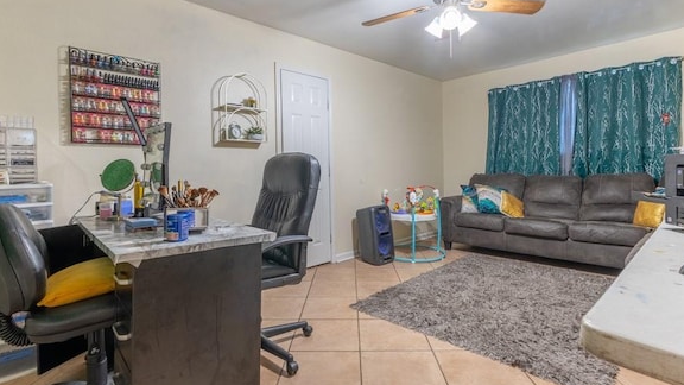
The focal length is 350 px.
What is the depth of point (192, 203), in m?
1.395
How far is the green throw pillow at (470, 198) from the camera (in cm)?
421.9
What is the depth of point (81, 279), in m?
1.300
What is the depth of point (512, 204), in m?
3.988
